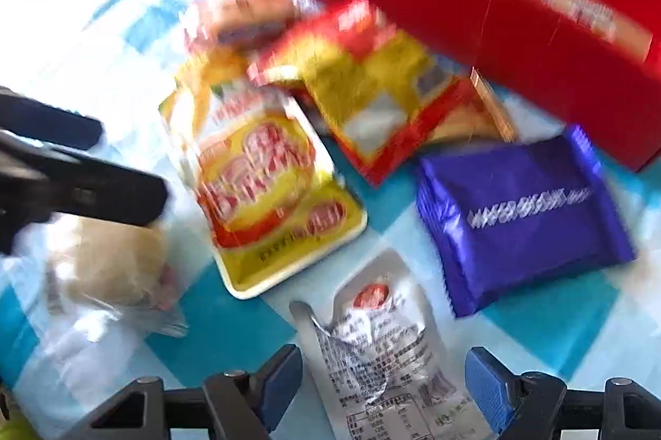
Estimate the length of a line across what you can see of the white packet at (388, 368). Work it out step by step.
Actual span ≈ 5.7 cm
Edges: (321, 401), (441, 342)
Apparent span = √((441 - 321)² + (401 - 342)²) = 134 px
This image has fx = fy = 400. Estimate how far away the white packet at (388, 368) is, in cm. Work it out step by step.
Depth = focal length · actual span / apparent span = 400 · 5.7 / 134 = 17.0 cm
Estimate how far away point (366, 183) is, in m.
0.19
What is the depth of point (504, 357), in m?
0.17
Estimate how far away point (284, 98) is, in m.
0.19
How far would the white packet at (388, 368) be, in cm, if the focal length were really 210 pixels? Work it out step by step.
Depth = focal length · actual span / apparent span = 210 · 5.7 / 134 = 8.9 cm
